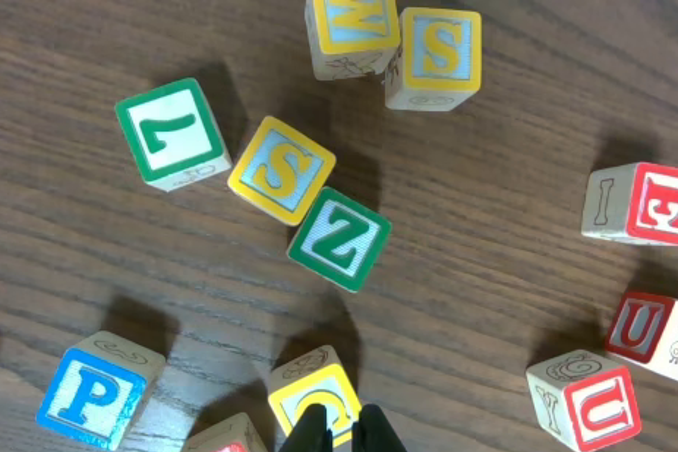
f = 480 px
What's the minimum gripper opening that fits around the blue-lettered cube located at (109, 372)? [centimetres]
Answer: Approximately 3.1 cm.
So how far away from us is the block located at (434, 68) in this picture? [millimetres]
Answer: Approximately 176 mm.
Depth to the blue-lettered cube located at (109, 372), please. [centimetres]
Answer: Approximately 16.7 cm.
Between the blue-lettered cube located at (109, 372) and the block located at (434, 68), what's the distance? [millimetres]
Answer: Approximately 161 mm.
